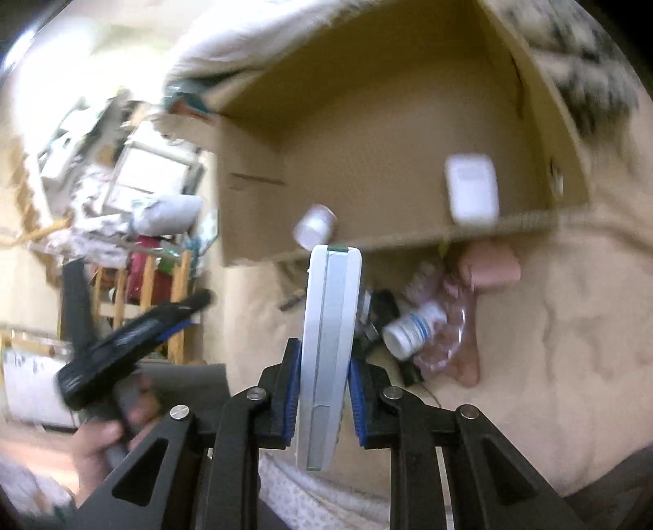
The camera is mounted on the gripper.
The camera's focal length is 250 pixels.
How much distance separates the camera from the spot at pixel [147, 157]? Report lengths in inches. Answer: 75.7in
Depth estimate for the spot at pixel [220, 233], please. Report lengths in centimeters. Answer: 21.1cm
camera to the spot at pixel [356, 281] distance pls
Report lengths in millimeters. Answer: 97mm
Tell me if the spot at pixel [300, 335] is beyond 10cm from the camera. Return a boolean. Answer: true
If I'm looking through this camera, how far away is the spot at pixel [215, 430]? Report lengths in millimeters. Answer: 64mm
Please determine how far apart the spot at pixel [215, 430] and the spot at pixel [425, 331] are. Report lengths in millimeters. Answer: 144mm
